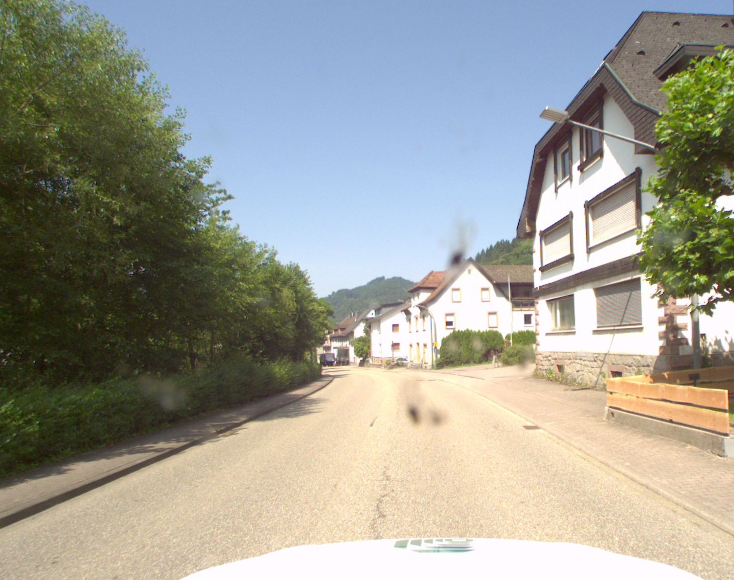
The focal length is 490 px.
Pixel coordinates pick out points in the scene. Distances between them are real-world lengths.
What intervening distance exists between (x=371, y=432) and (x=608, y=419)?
4.81 meters

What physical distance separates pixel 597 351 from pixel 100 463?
13972 millimetres

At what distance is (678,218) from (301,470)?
21.5 feet

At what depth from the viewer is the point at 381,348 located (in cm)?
7939

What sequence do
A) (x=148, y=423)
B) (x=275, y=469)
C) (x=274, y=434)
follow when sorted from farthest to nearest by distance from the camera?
1. (x=148, y=423)
2. (x=274, y=434)
3. (x=275, y=469)

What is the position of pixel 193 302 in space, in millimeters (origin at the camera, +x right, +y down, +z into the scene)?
(-5559, 464, 16954)

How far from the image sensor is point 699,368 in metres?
9.56

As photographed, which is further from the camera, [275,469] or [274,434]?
[274,434]

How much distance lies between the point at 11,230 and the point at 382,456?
31.6 ft

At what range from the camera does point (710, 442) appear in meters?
5.92

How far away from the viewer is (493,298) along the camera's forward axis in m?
53.7

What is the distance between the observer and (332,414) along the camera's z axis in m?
13.5

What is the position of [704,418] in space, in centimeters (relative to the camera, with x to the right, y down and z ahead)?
(469, 174, 610)

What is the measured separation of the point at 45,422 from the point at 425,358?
48.5 m

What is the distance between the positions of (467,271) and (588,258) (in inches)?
1482

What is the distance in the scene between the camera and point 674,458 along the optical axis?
19.2 feet

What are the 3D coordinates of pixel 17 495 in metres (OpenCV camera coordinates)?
(-4.26, 2.52, 6.33)

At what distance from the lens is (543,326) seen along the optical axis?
2039cm

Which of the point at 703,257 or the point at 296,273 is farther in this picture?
the point at 296,273

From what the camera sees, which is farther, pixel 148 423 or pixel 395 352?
pixel 395 352

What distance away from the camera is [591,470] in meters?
5.83

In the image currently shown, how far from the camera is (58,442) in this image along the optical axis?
8600 mm

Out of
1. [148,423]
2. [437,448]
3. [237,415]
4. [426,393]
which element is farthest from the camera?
[426,393]
